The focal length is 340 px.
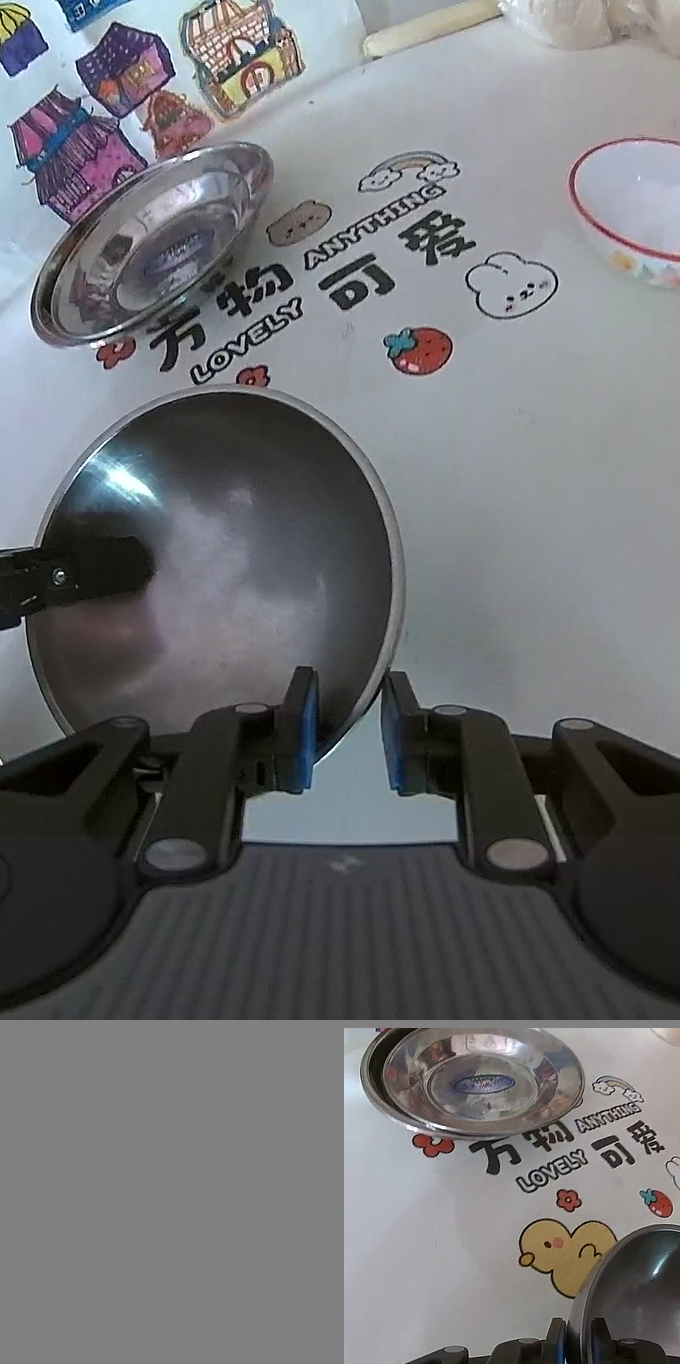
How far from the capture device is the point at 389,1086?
8.90 inches

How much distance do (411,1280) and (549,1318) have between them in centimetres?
8.5

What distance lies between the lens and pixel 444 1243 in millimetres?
204

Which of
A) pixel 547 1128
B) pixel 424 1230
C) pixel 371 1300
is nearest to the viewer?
pixel 371 1300

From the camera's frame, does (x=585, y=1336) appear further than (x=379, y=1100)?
No

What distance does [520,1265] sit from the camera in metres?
0.21

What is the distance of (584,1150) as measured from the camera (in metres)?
0.27

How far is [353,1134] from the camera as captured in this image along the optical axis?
233 millimetres

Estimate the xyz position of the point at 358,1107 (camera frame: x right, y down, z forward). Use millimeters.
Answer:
(-124, -73, 245)

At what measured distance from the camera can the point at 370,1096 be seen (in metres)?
0.21

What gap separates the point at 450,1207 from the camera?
219 millimetres

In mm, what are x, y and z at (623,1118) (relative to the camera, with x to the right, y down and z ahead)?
(103, -76, 307)

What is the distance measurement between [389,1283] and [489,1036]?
0.23m

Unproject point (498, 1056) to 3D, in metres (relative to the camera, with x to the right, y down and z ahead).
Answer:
(-0.017, -0.127, 0.292)

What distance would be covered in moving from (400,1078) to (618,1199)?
0.19 m

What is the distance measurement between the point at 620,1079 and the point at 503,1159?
18.6 centimetres

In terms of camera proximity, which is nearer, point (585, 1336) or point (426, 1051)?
point (585, 1336)

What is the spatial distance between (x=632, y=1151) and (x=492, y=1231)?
0.495 feet

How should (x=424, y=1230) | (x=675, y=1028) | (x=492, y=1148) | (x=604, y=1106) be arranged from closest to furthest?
1. (x=424, y=1230)
2. (x=492, y=1148)
3. (x=604, y=1106)
4. (x=675, y=1028)

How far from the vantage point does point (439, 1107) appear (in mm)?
248

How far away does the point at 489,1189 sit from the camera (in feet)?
0.76

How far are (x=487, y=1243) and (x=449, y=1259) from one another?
1.04 inches

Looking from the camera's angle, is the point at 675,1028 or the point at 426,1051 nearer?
the point at 426,1051
